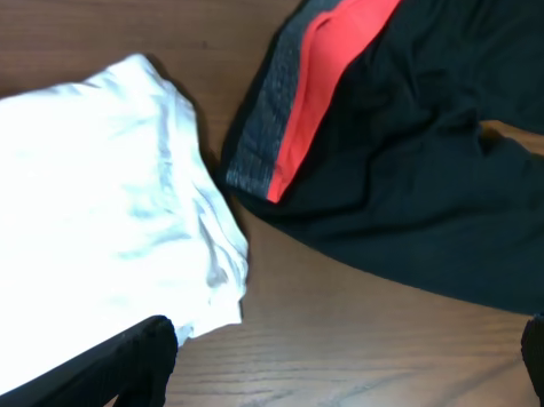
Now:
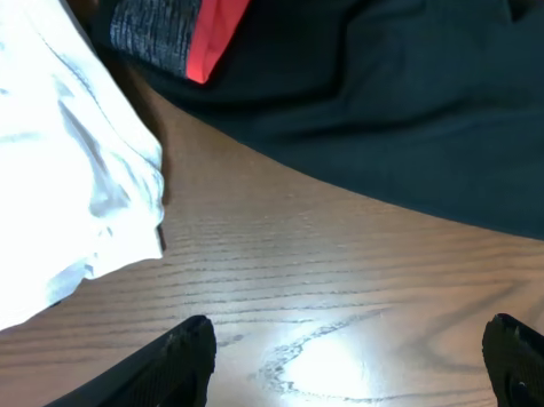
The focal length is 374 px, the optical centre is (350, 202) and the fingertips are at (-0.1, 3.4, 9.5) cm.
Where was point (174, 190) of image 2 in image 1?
[252, 275]
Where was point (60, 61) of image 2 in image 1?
[199, 193]
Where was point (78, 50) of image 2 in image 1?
[209, 187]
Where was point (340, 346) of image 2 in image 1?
[371, 404]
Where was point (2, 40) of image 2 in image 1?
[172, 183]
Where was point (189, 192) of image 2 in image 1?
[262, 277]
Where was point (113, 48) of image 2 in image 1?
[226, 185]
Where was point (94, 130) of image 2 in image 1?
[213, 234]
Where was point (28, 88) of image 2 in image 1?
[181, 209]
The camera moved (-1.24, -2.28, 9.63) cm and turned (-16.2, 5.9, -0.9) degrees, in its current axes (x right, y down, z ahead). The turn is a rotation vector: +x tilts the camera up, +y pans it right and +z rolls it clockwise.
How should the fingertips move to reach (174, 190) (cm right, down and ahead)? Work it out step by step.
Same point in image 1: (252, 275)
Lens distortion: small
Without the rotation = (252, 275) rotated by (16.2, -5.9, 0.9) degrees = (211, 167)
Parallax in x = 211 - 174 = 37 px
Pixels from centre = 211 - 350 = -139 px
Depth = (focal length · move right - pixels from centre · move ahead) / parallax = (374 · (-1.24) - (-139) · 9.63) / 37 = (-463.76 - (-1338.57)) / 37 = 874.81 / 37 = 23.6 cm
Right of the camera ≈ -11.3 cm
Down from the camera ≈ -0.7 cm
From the fingertips = (right, down, depth) - fingertips = (-11.3, -0.7, 23.6) - (-0.1, 3.4, 9.5) = (-11.2, -4.1, 14.1) cm
Between the fingers? no
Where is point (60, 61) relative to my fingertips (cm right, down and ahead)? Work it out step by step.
Same point in image 1: (199, 193)
Lens distortion: small
Without the rotation = (199, 193) rotated by (16.2, -5.9, 0.9) degrees = (144, 77)
Parallax in x = 144 - 60 = 84 px
Pixels from centre = 144 - 350 = -206 px
Depth = (focal length · move right - pixels from centre · move ahead) / parallax = (374 · (-1.24) - (-206) · 9.63) / 84 = (-463.76 - (-1983.78)) / 84 = 1520.02 / 84 = 18.1 cm
Right of the camera ≈ -14.3 cm
Down from the camera ≈ -7.0 cm
From the fingertips = (right, down, depth) - fingertips = (-14.3, -7.0, 18.1) - (-0.1, 3.4, 9.5) = (-14.2, -10.4, 8.6) cm
Between the fingers? no
